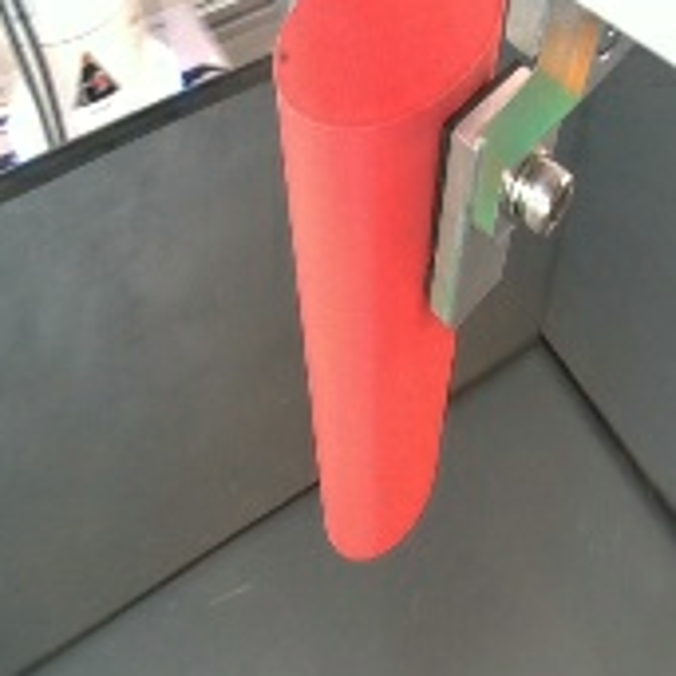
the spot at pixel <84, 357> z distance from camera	394 mm.
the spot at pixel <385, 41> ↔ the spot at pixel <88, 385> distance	332 mm.
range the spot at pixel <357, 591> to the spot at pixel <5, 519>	224 mm.
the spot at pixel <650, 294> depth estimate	431 mm.
